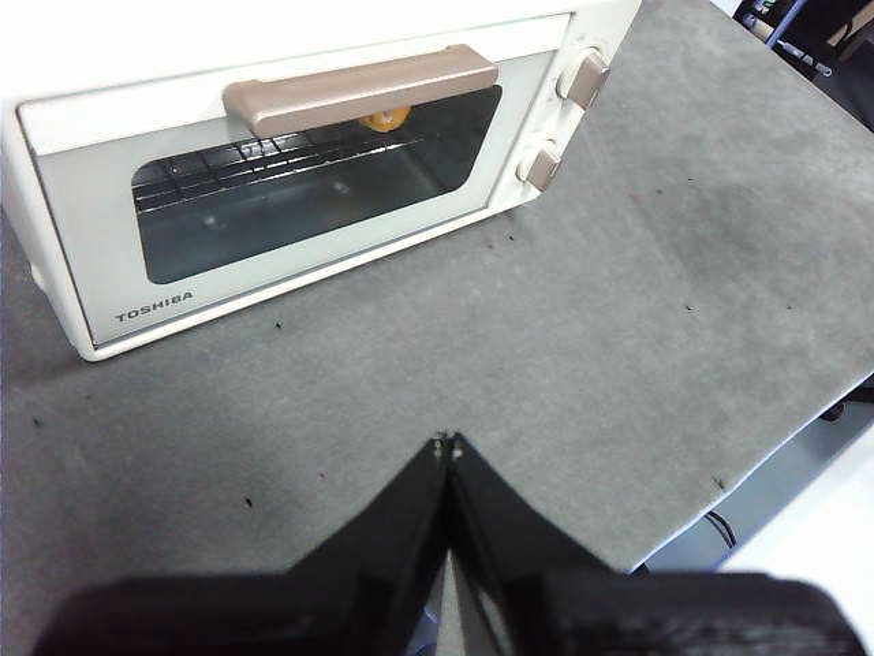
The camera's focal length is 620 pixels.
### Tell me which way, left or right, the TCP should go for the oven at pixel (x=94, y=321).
left

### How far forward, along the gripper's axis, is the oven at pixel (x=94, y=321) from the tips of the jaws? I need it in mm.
around 199 millimetres

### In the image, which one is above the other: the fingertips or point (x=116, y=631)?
the fingertips

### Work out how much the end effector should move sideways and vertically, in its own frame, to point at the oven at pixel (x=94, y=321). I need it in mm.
left: 183 millimetres, down: 39 millimetres

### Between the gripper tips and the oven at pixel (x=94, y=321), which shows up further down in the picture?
the gripper tips

